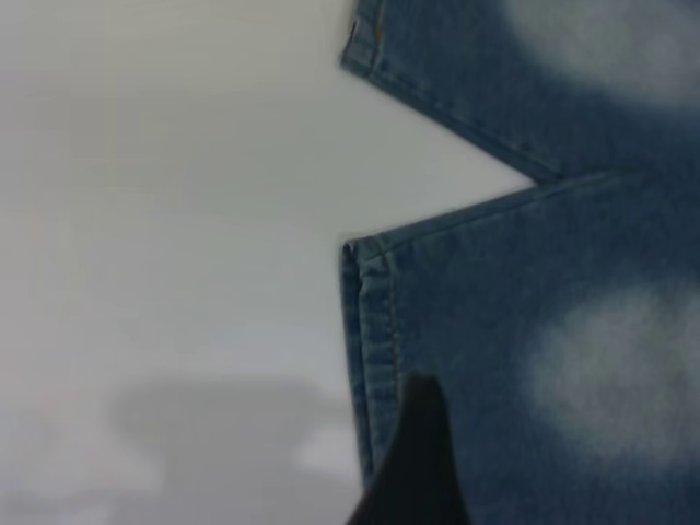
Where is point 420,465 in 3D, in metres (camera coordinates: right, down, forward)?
(0.009, 0.027, 0.094)

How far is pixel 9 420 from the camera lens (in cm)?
27.9

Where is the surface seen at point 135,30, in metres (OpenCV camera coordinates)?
(-0.098, -0.106, 0.299)

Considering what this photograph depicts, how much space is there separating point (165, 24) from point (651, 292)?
0.26m

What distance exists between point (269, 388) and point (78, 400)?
0.08 metres

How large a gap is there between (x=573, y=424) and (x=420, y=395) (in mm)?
223

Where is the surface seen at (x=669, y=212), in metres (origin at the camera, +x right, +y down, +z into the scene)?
(0.156, -0.029, 0.338)

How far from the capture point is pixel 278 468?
0.952 ft

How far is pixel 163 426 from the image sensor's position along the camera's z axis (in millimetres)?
286

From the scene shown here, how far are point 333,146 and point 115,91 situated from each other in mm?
97

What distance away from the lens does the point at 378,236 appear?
0.991 ft

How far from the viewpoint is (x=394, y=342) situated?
0.975ft

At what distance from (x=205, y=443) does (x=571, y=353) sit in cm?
17.3

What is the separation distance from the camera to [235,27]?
1.004 feet

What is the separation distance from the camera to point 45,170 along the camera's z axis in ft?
0.95

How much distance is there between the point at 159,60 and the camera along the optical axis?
299 mm

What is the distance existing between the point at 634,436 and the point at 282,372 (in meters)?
0.17

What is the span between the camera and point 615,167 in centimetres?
33.6
